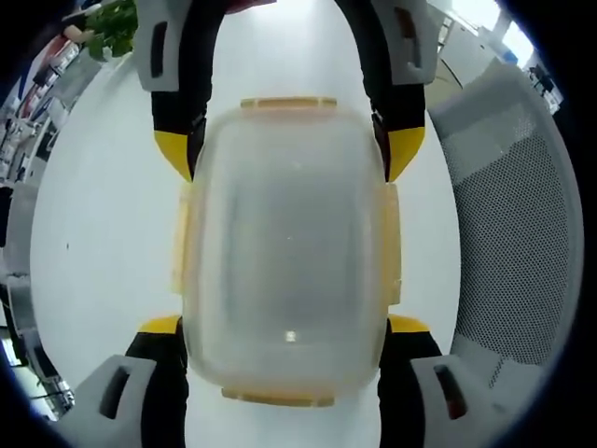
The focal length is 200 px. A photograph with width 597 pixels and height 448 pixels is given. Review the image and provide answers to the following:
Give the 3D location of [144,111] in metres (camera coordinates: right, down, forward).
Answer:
(-0.246, -0.189, 0.214)

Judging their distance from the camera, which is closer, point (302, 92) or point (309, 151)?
point (309, 151)

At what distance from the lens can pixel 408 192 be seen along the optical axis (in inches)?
6.49

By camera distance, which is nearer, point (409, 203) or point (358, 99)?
point (409, 203)

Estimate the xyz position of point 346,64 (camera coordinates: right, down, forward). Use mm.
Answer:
(76, -230, 204)

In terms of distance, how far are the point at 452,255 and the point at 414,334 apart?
5.10 inches

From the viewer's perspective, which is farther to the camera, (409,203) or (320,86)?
(320,86)

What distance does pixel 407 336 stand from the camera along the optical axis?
0.240 ft

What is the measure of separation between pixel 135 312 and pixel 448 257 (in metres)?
0.342

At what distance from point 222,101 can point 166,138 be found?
163mm

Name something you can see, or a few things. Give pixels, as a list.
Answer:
- white worktop (103, 234)
- clear plastic food container (284, 247)

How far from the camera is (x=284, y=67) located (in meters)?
0.207

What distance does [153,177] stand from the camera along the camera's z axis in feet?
0.605

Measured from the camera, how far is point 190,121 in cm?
7.6

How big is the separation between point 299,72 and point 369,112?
0.109 m

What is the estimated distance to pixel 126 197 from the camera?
18.4 cm

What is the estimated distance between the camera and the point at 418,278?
5.87 inches

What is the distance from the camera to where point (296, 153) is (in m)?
0.156
